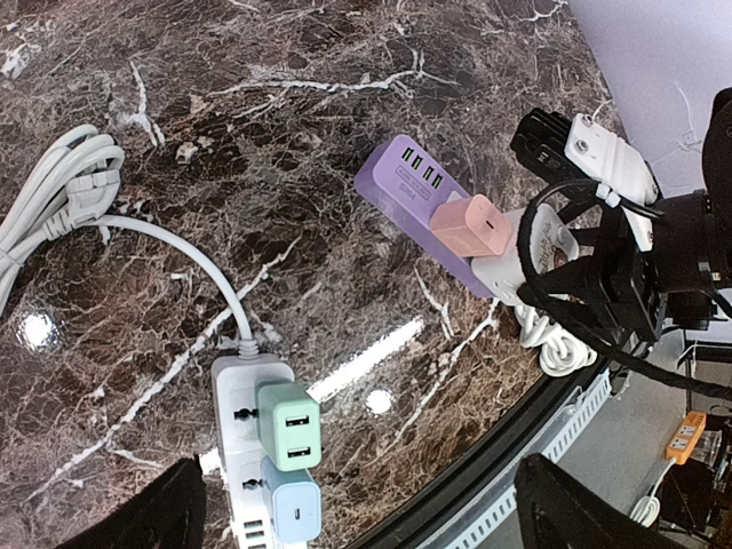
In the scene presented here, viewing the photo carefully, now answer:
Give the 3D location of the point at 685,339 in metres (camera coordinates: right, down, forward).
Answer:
(0.683, 0.132, 0.608)

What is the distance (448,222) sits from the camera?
263 mm

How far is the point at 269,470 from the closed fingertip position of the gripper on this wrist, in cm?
13.9

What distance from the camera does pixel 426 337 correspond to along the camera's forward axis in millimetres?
316

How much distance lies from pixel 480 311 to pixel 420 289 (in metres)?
0.071

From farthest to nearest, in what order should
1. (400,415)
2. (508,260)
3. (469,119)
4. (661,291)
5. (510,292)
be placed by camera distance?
(469,119)
(400,415)
(510,292)
(508,260)
(661,291)

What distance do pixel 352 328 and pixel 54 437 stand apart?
230mm

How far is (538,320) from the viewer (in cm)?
33.8

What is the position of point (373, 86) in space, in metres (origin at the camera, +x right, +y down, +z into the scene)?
(0.014, -0.156, 0.299)

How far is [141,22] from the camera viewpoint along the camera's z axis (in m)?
0.216

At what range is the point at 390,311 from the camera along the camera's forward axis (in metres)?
0.301

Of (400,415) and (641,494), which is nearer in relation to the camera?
(400,415)

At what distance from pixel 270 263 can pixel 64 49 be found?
0.734ft

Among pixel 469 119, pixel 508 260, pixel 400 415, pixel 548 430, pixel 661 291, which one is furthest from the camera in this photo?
pixel 548 430

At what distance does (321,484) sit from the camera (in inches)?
10.78

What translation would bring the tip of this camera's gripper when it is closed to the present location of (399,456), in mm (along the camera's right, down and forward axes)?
(34, 98, 212)

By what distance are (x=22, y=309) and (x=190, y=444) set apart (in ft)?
0.474

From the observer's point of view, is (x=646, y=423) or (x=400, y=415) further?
(x=646, y=423)

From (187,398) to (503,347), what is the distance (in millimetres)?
281

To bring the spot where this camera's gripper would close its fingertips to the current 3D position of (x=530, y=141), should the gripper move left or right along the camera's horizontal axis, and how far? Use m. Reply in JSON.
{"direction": "right", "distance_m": 0.088}

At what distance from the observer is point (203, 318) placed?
0.241 m

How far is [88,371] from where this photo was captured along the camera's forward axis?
20.6 cm

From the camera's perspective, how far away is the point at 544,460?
84 millimetres

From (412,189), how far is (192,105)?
166 millimetres

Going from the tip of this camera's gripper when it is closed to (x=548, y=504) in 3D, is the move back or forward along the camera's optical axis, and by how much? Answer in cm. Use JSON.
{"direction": "back", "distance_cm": 1.9}

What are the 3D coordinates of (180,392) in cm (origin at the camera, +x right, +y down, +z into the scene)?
(-11.6, 7.7, 23.3)

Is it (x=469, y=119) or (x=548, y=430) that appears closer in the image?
(x=469, y=119)
